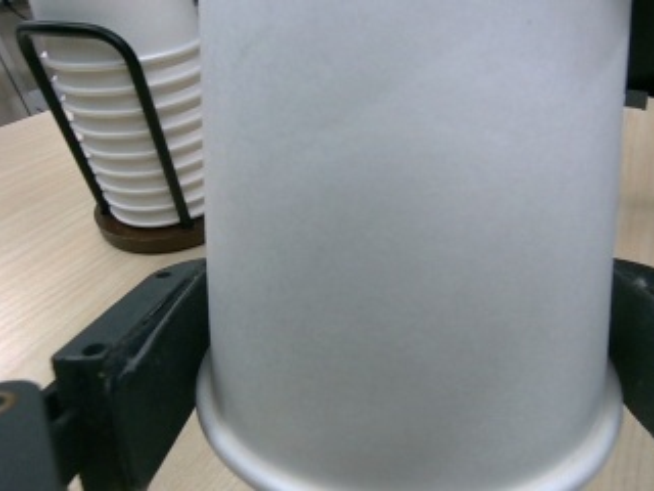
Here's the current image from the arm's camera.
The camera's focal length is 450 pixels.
(1) depth check: pixel x=213, y=420 vs the cup seen at x=403, y=228, which is farther
Solution: pixel x=213, y=420
(2) How far into the scene is pixel x=489, y=422, counting from the camera in inches?
Solution: 2.4 inches
(3) Between pixel x=107, y=291 and pixel x=595, y=230, which is at greater depth?
Solution: pixel x=107, y=291
(4) How far from pixel x=595, y=383 is the cup seen at x=403, y=228 in inches?
Solution: 1.8 inches
(5) how far is it pixel x=213, y=420 to pixel x=150, y=299
Measure in inches.
Solution: 0.9 inches
(6) Tell me the distance from the camera to pixel x=150, y=299. Measure in inches.
Solution: 3.1 inches
